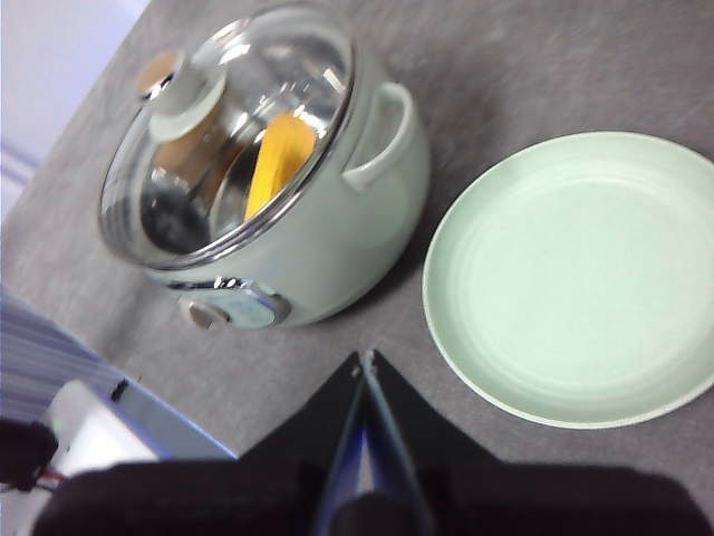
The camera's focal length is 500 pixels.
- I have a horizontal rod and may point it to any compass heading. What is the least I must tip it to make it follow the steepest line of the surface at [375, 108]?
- 76 deg
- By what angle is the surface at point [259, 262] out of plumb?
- 8 deg
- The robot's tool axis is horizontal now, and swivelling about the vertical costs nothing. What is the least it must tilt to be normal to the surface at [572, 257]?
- 89 deg
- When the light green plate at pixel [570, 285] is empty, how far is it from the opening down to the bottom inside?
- 2.1 centimetres
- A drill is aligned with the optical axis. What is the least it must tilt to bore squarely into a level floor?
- 41 deg
